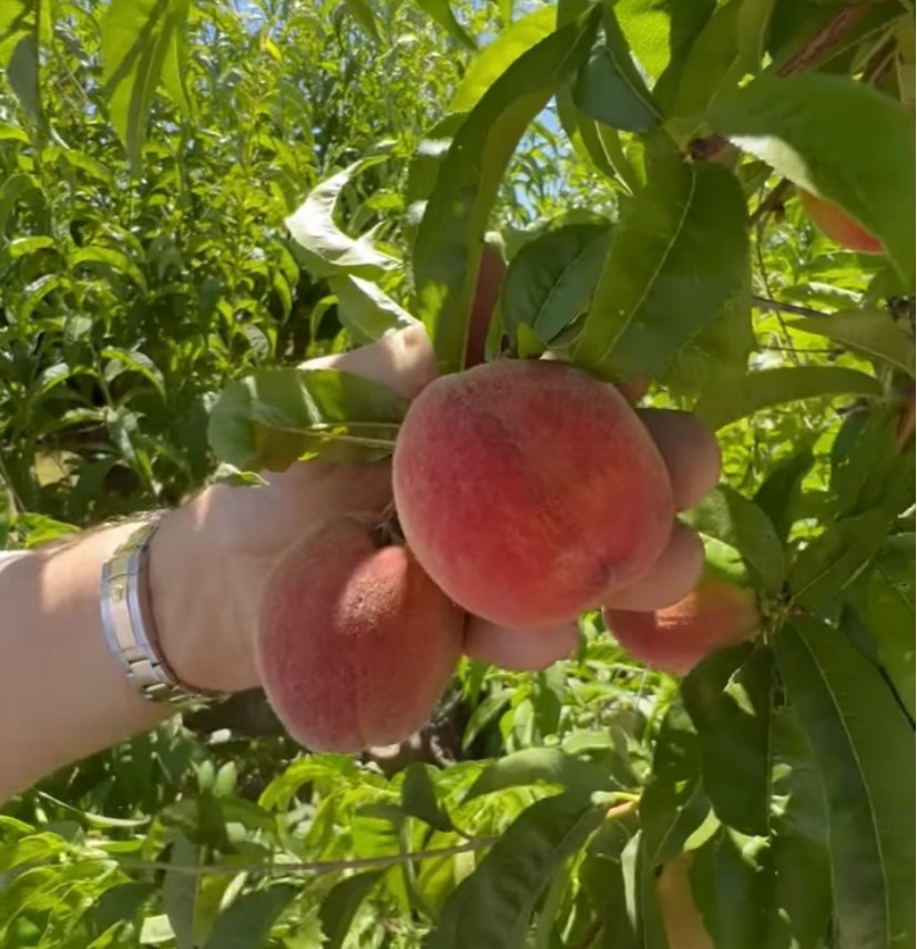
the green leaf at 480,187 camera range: 18 inches
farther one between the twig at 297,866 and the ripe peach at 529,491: the twig
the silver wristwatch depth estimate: 25 inches
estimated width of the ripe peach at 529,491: 3 inches
